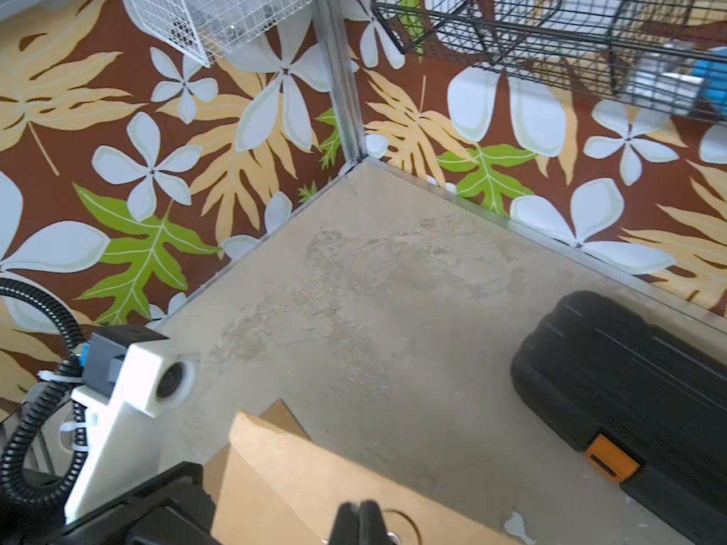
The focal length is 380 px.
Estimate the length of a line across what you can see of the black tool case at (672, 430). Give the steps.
Actual size ~ 15.0 cm
Edge pixels: (634, 498), (714, 359)
Size in the image = sqrt((714 - 634)**2 + (498 - 359)**2) = 160 px
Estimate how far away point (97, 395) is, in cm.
19.3
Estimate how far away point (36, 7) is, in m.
0.416
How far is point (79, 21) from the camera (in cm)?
44.5
